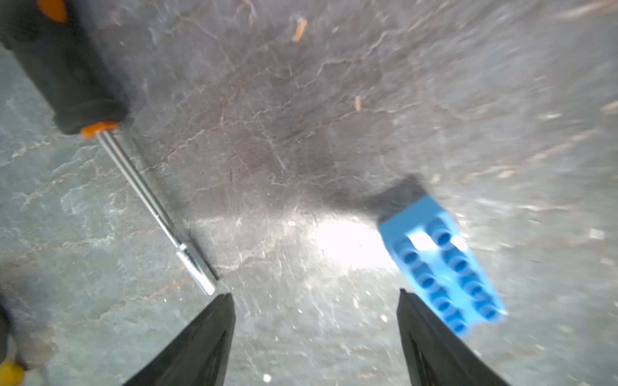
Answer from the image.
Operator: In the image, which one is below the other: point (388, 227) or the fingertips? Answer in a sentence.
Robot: In the image, the fingertips are below point (388, 227).
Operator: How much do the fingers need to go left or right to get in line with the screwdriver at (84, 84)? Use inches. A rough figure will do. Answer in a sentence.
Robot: With respect to the gripper tips, the lateral displacement of the screwdriver at (84, 84) is 4 inches left.
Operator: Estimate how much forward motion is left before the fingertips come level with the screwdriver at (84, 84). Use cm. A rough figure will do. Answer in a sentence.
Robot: Measured along the approach axis, the fingertips are short of the screwdriver at (84, 84) by 4 centimeters.
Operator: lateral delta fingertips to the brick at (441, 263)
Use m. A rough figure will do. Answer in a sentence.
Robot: The side-to-side move that centers the gripper on the brick at (441, 263) is 0.06 meters right.
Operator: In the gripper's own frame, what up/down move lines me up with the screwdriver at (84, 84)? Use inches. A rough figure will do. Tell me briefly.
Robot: It's 3 inches up in the gripper's frame.
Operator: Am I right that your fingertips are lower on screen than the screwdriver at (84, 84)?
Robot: Yes.
